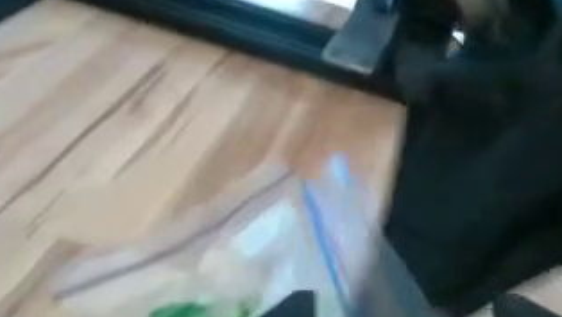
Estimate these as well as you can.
Less than 20 cm from the camera: is that where point column 217, row 129 is? No.
What is the distance between the camera and point column 394, row 131? Round it. Use a full sentence. Point column 394, row 131 appears at a camera distance of 52 cm.
Between point column 357, row 203 and point column 428, row 11, which is further from where the shot was taken? Use a full sentence. Of point column 428, row 11 and point column 357, row 203, the one with the larger depth is point column 428, row 11.
I'd like to know which is nearer the camera: point column 502, row 99 or point column 17, row 174. Use a full sentence. Between point column 502, row 99 and point column 17, row 174, the lens is nearest to point column 502, row 99.
I want to know how far point column 86, row 215 is from the camera. Round it. Use a full sentence. Point column 86, row 215 appears at a camera distance of 39 cm.
